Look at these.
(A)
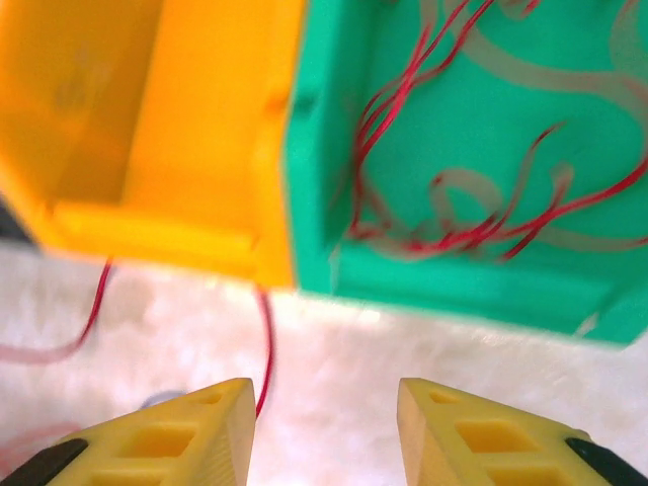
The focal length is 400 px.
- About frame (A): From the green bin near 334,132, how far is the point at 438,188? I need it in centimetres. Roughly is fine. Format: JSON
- {"estimate_cm": 7}
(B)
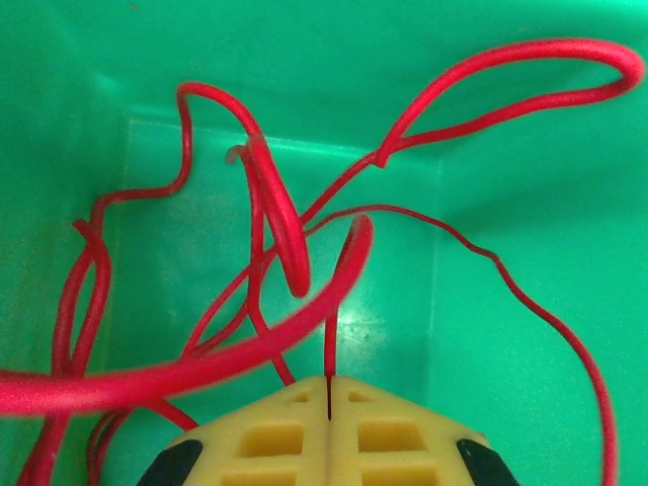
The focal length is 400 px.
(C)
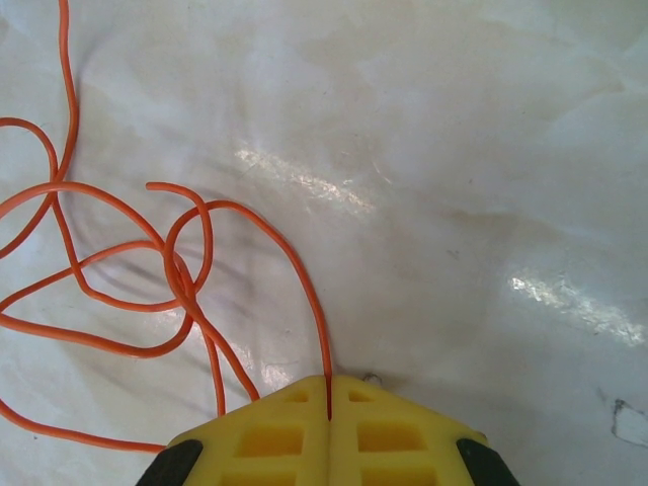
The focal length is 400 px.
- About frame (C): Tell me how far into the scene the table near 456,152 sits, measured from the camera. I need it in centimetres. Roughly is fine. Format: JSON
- {"estimate_cm": 8}
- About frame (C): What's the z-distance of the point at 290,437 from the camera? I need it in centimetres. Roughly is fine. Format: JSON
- {"estimate_cm": 7}
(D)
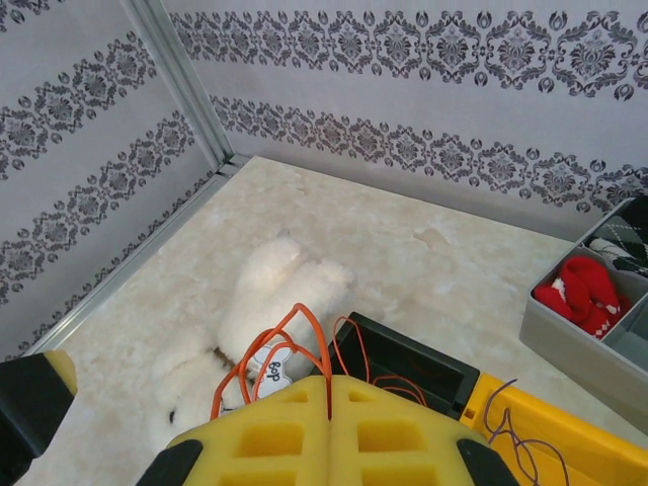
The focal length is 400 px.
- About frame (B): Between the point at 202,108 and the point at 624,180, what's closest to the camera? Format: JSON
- {"estimate": "point at 624,180"}
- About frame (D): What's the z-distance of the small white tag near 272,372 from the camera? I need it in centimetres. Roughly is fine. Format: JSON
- {"estimate_cm": 34}
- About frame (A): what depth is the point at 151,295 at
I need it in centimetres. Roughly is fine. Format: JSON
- {"estimate_cm": 20}
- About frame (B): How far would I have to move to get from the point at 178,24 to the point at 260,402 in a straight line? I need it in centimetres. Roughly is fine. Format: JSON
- {"estimate_cm": 7}
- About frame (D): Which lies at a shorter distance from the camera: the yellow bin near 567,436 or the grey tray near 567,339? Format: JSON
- {"estimate": "yellow bin"}
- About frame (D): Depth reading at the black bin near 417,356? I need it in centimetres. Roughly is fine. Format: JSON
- {"estimate_cm": 33}
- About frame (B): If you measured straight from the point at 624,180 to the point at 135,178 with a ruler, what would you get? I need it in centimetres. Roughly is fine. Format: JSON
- {"estimate_cm": 12}
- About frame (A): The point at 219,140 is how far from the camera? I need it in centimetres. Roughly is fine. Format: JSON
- {"estimate_cm": 20}
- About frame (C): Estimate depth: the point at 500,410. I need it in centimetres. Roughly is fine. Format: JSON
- {"estimate_cm": 9}
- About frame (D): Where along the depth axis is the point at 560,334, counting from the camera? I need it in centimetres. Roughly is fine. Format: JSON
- {"estimate_cm": 33}
